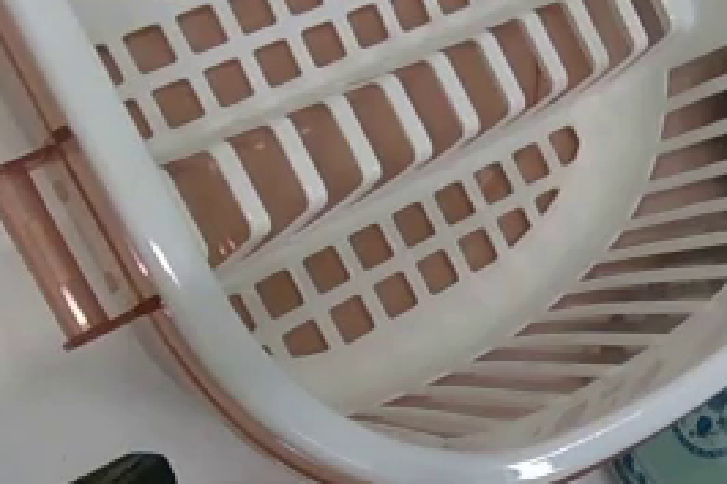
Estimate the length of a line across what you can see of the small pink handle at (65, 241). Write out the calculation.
Physical size ≈ 4.5 cm
Opposite edges: (19, 156), (114, 328)
Apparent size = √((114 − 19)² + (328 − 156)²) = 196 px
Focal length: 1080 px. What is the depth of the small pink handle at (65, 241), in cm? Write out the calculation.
Depth = focal length × physical size ÷ apparent size = 1080 × 4.5 ÷ 196 = 24.8 cm
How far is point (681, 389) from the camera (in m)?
0.309
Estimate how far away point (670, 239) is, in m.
0.427
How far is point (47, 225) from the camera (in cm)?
24.9
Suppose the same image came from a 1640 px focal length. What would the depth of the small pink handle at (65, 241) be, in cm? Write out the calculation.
Depth = focal length × physical size ÷ apparent size = 1640 × 4.5 ÷ 196 = 37.7 cm
